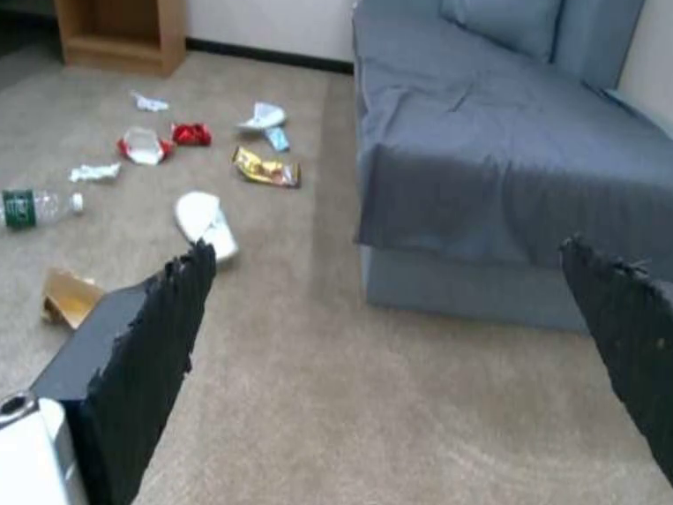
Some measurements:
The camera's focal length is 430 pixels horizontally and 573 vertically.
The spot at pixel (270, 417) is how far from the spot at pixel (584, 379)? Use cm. approximately 61.4 centimetres
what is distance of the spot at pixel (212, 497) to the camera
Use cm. approximately 59.8 centimetres
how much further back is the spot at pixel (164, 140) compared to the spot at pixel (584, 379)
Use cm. approximately 56.4 centimetres
